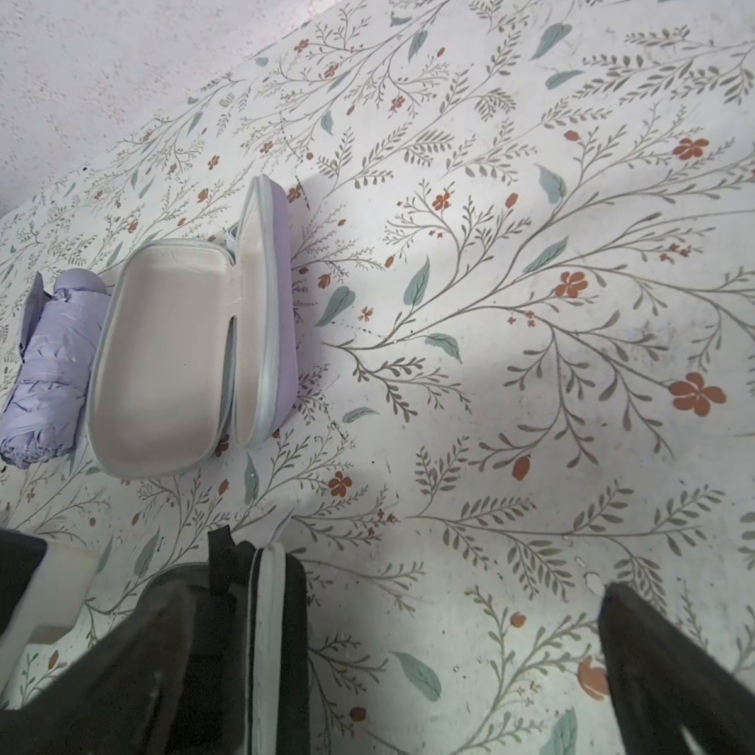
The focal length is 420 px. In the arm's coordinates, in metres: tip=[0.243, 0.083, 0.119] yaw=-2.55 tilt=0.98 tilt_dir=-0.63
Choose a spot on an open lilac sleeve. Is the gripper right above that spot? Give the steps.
Open lilac sleeve: at (163, 353)
Spot straight below the gripper: (512, 596)
Offset right in the picture ≈ -0.237 m
Offset up in the picture ≈ 0.147 m
Picture right, in the arm's axes = (cos(yaw), sin(yaw)) = (cos(-2.55), sin(-2.55)) = (-0.830, -0.558)
Picture up, in the arm's axes = (-sin(yaw), cos(yaw)) = (0.558, -0.830)
Move = offset right × picture right + offset up × picture up = -0.237 × (-0.830, -0.558) + 0.147 × (0.558, -0.830) = (0.279, 0.010) m
Target = tip + move = (0.243, 0.083) + (0.279, 0.010) = (0.522, 0.093) m
Distance to move = √(0.279² + 0.010²) = 0.279 m
Lined up (within 0.02 m)? 0.279 ≥ 0.02, so no
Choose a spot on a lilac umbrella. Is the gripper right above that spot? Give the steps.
Lilac umbrella: at (53, 365)
Spot straight below the gripper: (512, 596)
Offset right in the picture ≈ -0.362 m
Offset up in the picture ≈ 0.157 m
Picture right, in the arm's axes = (cos(yaw), sin(yaw)) = (cos(-2.55), sin(-2.55)) = (-0.830, -0.558)
Picture up, in the arm's axes = (-sin(yaw), cos(yaw)) = (0.558, -0.830)
Move = offset right × picture right + offset up × picture up = -0.362 × (-0.830, -0.558) + 0.157 × (0.558, -0.830) = (0.388, 0.072) m
Target = tip + move = (0.243, 0.083) + (0.388, 0.072) = (0.631, 0.155) m
Distance to move = √(0.388² + 0.072²) = 0.395 m
Lined up (within 0.02 m)? 0.395 ≥ 0.02, so no
